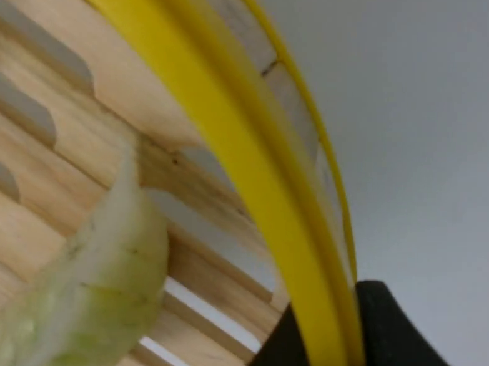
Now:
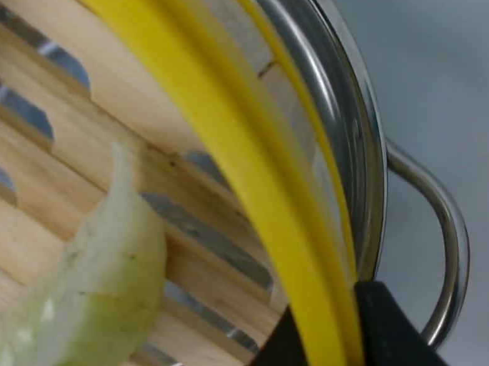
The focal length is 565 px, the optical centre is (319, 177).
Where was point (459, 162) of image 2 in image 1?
out of view
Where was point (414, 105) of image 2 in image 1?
out of view
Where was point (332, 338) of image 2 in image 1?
moved
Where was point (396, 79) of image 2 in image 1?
out of view
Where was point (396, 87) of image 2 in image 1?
out of view
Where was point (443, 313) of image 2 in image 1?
out of view
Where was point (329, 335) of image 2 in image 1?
moved
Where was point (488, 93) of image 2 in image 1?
out of view
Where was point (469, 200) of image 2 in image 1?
out of view
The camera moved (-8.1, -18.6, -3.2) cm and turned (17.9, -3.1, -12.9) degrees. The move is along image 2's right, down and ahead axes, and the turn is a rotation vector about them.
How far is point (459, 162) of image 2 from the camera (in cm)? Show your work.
Match in image 1: out of view, so can't triangulate
Depth by eye ~ 29.2 cm
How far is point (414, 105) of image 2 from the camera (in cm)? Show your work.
Match in image 1: out of view, so can't triangulate
Depth by eye ~ 29.7 cm
